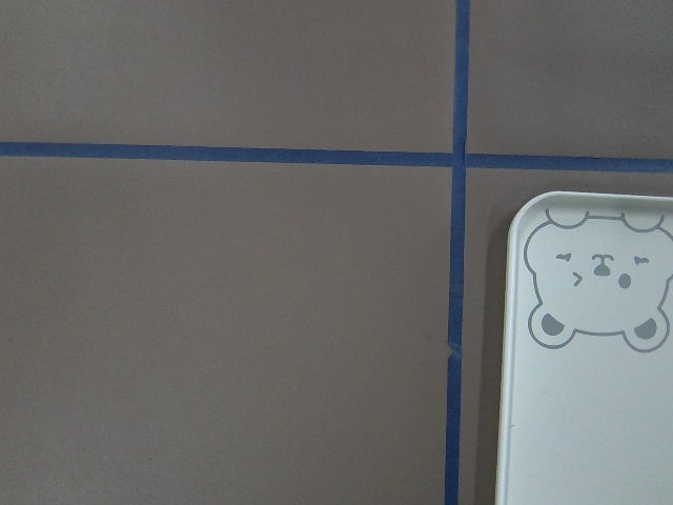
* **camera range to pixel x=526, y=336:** 35 cm
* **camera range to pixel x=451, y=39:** 35 cm
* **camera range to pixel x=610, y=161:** 35 cm
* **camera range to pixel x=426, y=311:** 35 cm
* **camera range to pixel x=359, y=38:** 35 cm
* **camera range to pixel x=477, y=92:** 35 cm
